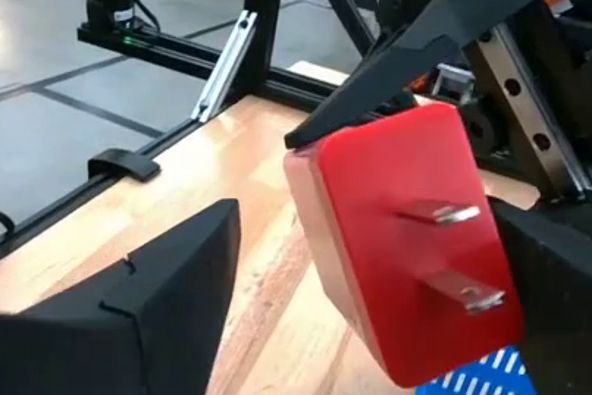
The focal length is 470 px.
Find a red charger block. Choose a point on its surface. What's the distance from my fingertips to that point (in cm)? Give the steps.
Where the fingertips would meet: at (356, 217), depth ~ 10.9 cm
Red charger block: at (385, 179), depth ~ 8.8 cm
Ahead = object depth - fingertip depth = 8.8 - 10.9 = -2.1 cm
Right of the fingertips ~ 0.3 cm
Down from the fingertips ~ -1.0 cm
Distance = sqrt(ahead**2 + right**2 + down**2) = sqrt((-2.1)**2 + 0.3**2 + (-1.0)**2) = 2.3 cm
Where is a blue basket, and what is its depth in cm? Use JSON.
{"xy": [492, 378], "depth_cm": 26.2}
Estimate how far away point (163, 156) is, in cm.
45.0
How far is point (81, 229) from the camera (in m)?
0.343
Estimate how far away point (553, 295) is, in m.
0.077
